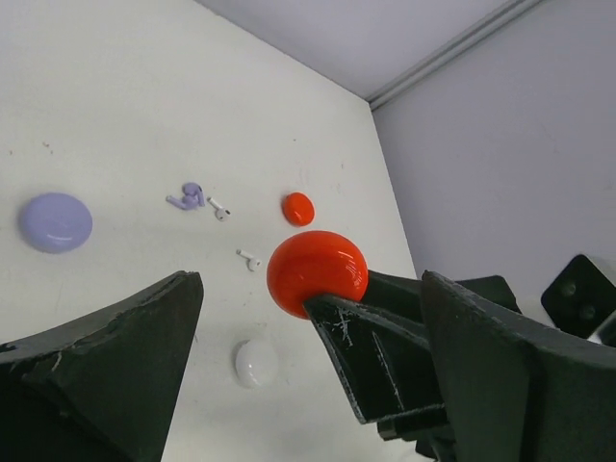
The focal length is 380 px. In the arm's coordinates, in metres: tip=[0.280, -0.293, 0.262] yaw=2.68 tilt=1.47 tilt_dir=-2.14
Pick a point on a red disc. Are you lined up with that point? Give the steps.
Red disc: pixel (315, 264)
Where the gripper would land if lowered straight down: (86, 366)
Gap right in the image ~ 0.013 m
Gap up in the image ~ 0.015 m
Image right, in the arm's axes = (cos(yaw), sin(yaw)) = (cos(2.68), sin(2.68)) = (-0.895, 0.445)
Image up, in the arm's axes = (-sin(yaw), cos(yaw)) = (-0.445, -0.895)
Move = gap right * image right + gap up * image up = 0.013 * (-0.895, 0.445) + 0.015 * (-0.445, -0.895) = (-0.018, -0.008) m
New position = tip + move = (0.280, -0.293) + (-0.018, -0.008) = (0.262, -0.301) m
Distance to move = sqrt((-0.018)**2 + (-0.008)**2) = 0.01970 m
Lined up (within 0.02 m)? 0.01970 < 0.02, so yes
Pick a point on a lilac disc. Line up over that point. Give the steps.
Lilac disc: pixel (54, 220)
Where the gripper would land if lowered straight down: (86, 366)
Gap right in the image ~ -0.062 m
Gap up in the image ~ 0.099 m
Image right, in the arm's axes = (cos(yaw), sin(yaw)) = (cos(2.68), sin(2.68)) = (-0.895, 0.445)
Image up, in the arm's axes = (-sin(yaw), cos(yaw)) = (-0.445, -0.895)
Move = gap right * image right + gap up * image up = -0.062 * (-0.895, 0.445) + 0.099 * (-0.445, -0.895) = (0.011, -0.116) m
New position = tip + move = (0.280, -0.293) + (0.011, -0.116) = (0.291, -0.409) m
Distance to move = sqrt(0.011**2 + (-0.116)**2) = 0.117 m
Lined up before moving (within 0.02 m)? 0.117 >= 0.02, so no
